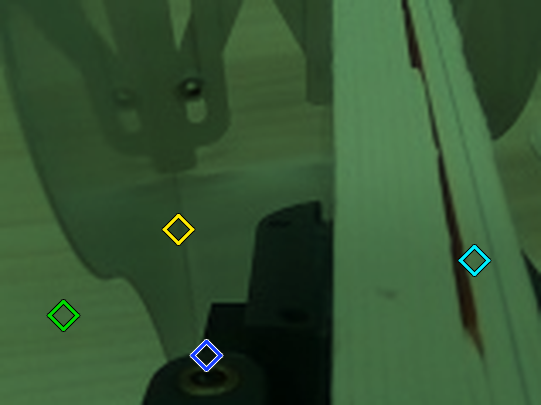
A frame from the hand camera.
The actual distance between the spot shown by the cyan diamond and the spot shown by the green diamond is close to 7.1 inches.
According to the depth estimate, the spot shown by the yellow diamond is 9.9 inches from the camera.
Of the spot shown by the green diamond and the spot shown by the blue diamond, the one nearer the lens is the spot shown by the blue diamond.
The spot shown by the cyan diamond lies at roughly 3.1 inches from the camera.
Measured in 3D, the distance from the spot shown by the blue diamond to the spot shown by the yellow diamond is 6.9 inches.
